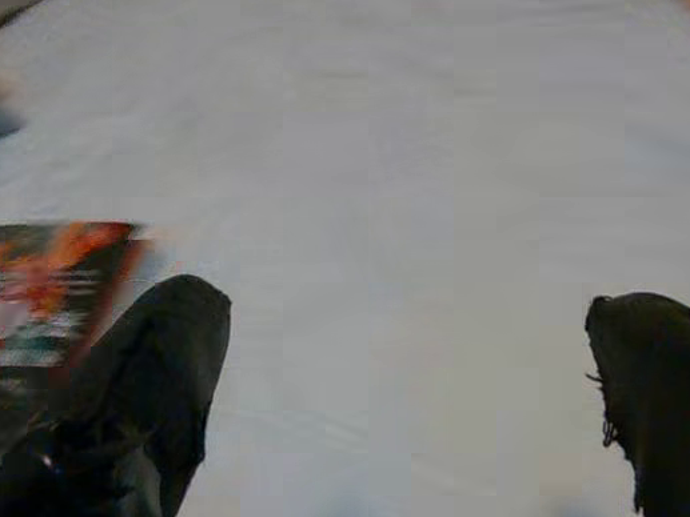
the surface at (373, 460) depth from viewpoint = 23.1 cm.
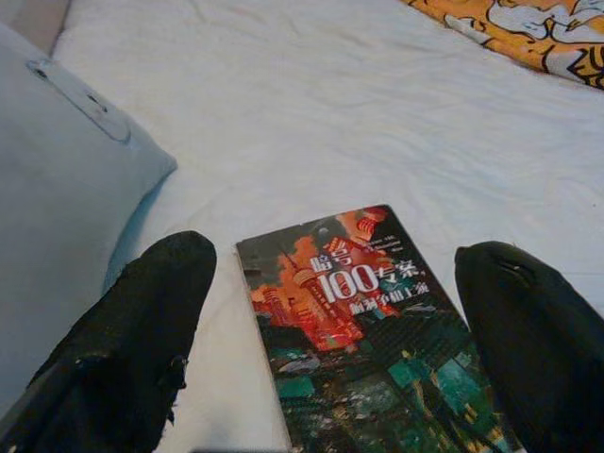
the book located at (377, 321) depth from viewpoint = 28.8 cm.
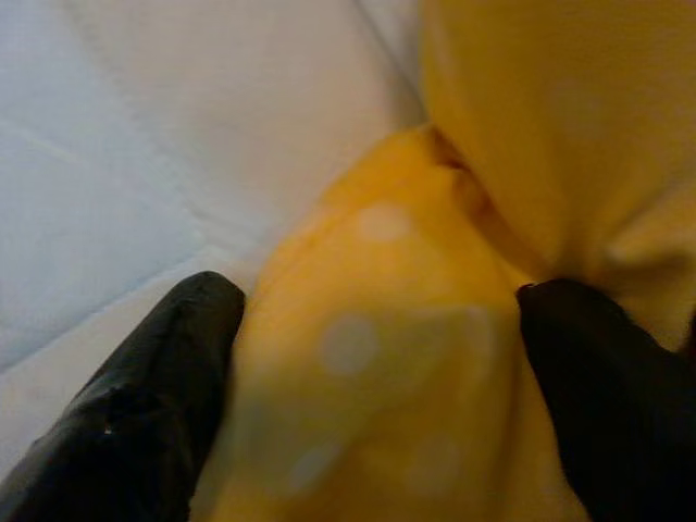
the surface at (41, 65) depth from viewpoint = 10.1 cm.
